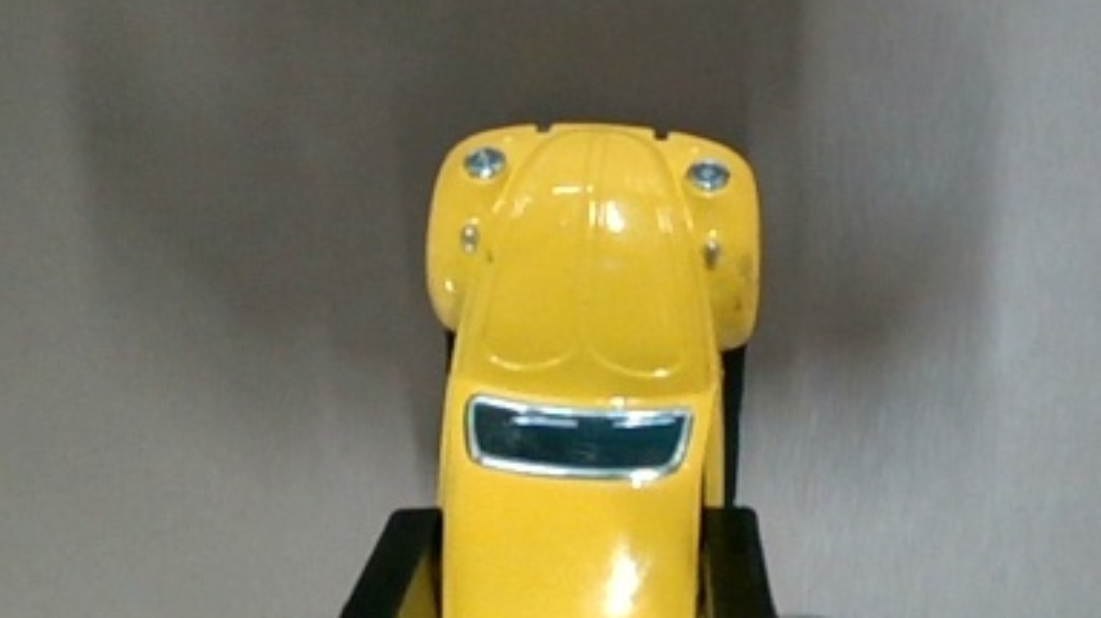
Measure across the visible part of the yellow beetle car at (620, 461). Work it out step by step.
True size ≈ 3.8 cm
Endpoints: (441, 461), (731, 461)
Size in pixels = 731 − 441 = 290 px
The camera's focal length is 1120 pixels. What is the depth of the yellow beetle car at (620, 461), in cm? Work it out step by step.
Distance from the camera = focal length × true size / size in pixels = 1120 × 3.8 / 290 = 14.7 cm
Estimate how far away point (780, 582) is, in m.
0.171
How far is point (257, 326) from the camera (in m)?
0.169
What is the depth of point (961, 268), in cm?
16.0
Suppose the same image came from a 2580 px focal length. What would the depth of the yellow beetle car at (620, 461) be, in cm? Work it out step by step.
Distance from the camera = focal length × true size / size in pixels = 2580 × 3.8 / 290 = 33.8 cm
